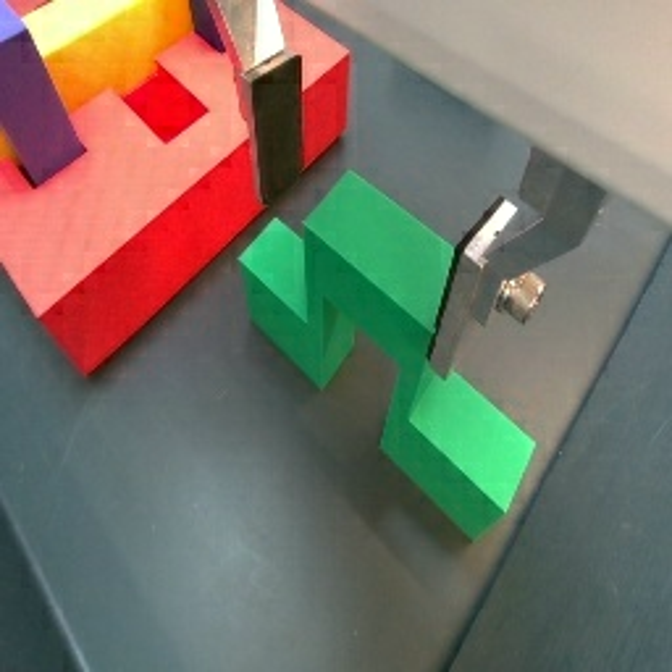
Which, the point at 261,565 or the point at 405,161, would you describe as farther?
the point at 405,161

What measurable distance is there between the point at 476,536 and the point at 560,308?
0.13m

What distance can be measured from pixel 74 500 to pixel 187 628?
81mm

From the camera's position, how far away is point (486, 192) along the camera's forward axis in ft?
1.00

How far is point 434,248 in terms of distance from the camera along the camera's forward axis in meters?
0.16

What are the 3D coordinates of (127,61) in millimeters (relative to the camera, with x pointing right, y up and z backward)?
(-133, 138, -269)

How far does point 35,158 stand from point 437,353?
9.07 inches

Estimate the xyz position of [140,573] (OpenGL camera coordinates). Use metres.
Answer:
(-0.092, -0.087, -0.201)

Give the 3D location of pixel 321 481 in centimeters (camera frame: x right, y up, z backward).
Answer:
(-0.3, -5.7, -22.0)

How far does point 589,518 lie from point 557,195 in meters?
0.15

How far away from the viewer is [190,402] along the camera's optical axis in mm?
237

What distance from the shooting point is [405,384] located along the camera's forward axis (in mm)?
173

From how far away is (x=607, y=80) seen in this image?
0.181ft

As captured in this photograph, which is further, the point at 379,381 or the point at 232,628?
the point at 379,381

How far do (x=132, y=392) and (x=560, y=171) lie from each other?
0.754ft

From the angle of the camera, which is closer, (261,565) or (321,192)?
(261,565)

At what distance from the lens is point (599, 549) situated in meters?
0.18

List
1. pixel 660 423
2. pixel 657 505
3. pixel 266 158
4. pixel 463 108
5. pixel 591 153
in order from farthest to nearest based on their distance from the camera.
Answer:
pixel 463 108 > pixel 660 423 > pixel 657 505 > pixel 266 158 > pixel 591 153

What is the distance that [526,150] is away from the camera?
0.33 meters

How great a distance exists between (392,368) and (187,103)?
190mm

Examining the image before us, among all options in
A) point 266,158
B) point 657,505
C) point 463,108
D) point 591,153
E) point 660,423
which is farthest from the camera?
point 463,108

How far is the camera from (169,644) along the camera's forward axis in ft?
0.62

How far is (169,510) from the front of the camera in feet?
0.70
